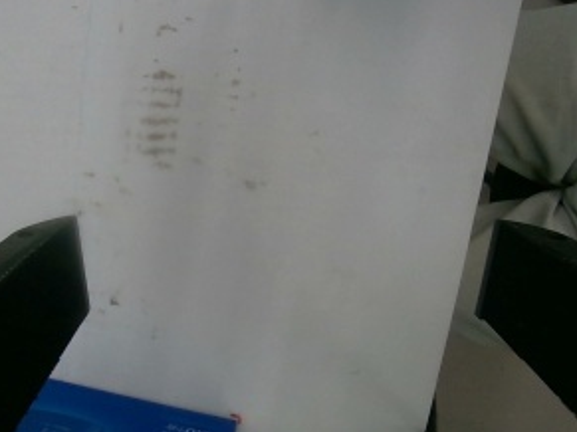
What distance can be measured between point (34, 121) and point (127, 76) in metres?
0.084

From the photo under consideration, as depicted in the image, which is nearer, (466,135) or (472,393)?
(466,135)

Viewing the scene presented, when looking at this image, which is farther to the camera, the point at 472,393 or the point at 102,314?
the point at 472,393

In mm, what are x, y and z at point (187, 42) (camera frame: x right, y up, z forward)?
(-74, 127, 308)

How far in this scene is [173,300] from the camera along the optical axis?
32.9 centimetres

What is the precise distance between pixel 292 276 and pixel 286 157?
0.292 ft

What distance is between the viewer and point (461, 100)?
0.314 metres

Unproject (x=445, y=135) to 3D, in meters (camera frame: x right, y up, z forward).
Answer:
(0.108, 0.056, 0.316)

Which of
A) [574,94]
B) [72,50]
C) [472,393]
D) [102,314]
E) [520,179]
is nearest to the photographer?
[72,50]

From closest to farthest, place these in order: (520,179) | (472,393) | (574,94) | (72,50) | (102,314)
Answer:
(72,50), (102,314), (574,94), (520,179), (472,393)

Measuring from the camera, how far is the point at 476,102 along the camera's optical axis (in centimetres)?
31.4

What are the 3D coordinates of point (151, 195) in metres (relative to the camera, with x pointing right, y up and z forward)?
(-0.105, 0.016, 0.321)

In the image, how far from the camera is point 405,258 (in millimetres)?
326

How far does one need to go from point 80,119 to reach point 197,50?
104 mm

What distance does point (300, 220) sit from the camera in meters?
0.323

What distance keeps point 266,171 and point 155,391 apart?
0.652 ft

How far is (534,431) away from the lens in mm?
1036

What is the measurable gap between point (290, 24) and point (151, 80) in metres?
0.108

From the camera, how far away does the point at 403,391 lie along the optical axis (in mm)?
337

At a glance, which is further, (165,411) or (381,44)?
(165,411)

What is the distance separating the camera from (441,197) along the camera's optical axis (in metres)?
0.321

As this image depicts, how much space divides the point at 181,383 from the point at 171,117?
209 millimetres

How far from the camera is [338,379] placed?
1.101 feet
